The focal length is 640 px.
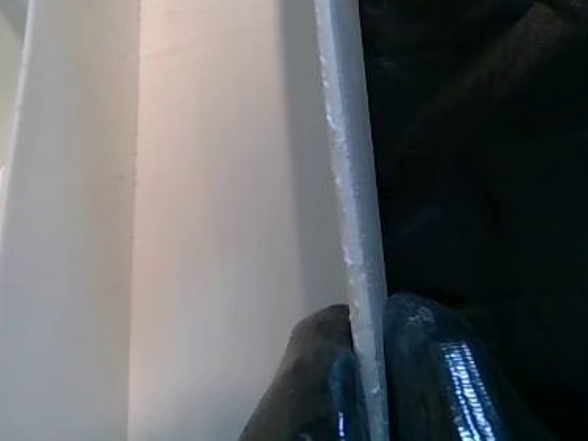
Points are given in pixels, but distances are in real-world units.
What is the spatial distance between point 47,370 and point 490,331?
8.2cm

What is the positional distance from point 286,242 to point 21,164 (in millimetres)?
57

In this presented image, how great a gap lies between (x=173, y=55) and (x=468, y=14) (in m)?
0.079

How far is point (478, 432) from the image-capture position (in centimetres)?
6.2

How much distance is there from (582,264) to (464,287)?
0.021 m

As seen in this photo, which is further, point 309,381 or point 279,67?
point 279,67

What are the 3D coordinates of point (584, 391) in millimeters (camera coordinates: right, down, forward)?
(47, 28, 99)

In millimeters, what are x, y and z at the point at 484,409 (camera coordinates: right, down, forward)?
(20, 20, 64)

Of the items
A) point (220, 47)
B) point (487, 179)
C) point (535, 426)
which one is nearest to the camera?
point (535, 426)

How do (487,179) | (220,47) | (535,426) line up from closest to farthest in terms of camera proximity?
1. (535,426)
2. (487,179)
3. (220,47)

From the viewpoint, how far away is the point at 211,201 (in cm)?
14.8

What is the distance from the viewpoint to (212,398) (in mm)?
126

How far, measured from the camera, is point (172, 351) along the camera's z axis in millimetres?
135

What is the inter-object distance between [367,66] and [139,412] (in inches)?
3.46

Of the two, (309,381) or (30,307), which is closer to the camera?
(309,381)

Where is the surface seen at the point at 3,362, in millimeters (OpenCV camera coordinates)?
(-51, 25, 111)

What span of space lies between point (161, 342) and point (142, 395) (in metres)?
0.012

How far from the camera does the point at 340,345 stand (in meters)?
0.078

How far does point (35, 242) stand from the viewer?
0.420 ft

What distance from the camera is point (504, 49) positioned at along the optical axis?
129 millimetres

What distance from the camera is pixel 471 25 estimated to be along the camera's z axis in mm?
132

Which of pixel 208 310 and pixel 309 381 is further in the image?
pixel 208 310

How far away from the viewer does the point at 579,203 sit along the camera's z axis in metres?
0.111
